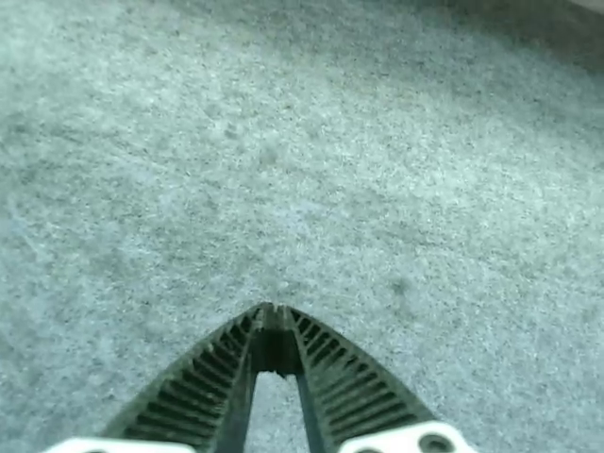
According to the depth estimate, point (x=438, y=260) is 21.0 cm from the camera.
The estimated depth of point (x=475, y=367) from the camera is 19.1 cm.
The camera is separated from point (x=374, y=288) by 19.4 cm.
